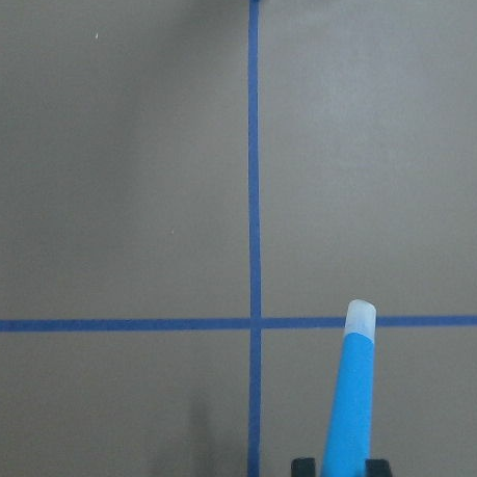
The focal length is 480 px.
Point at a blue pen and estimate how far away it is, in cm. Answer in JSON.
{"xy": [349, 434], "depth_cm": 17.4}
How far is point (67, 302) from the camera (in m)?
0.428
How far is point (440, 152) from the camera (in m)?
0.510
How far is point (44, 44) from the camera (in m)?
0.484
